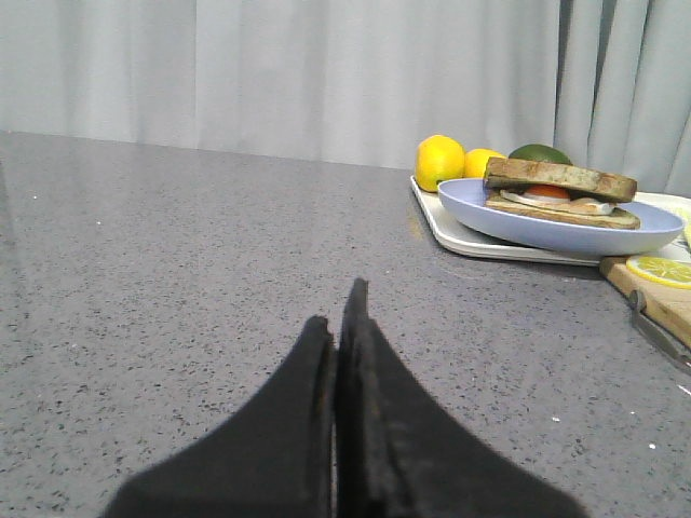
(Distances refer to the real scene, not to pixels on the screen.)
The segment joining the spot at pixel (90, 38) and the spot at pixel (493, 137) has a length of 23.0in.
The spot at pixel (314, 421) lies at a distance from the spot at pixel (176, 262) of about 13.7in.
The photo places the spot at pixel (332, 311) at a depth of 13.9in.
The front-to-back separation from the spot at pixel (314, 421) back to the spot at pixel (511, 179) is 17.1in.
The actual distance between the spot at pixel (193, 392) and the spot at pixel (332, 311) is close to 4.5in.
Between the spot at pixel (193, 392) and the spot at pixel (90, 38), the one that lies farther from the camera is the spot at pixel (90, 38).
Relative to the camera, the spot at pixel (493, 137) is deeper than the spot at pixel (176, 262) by 14.9in.
